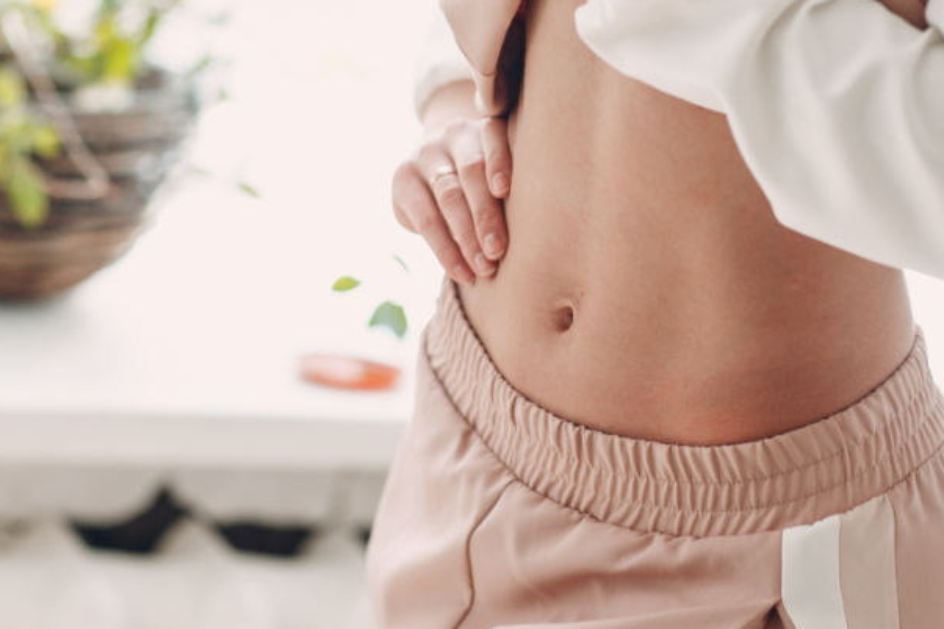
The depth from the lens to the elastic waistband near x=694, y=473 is 0.817 m.
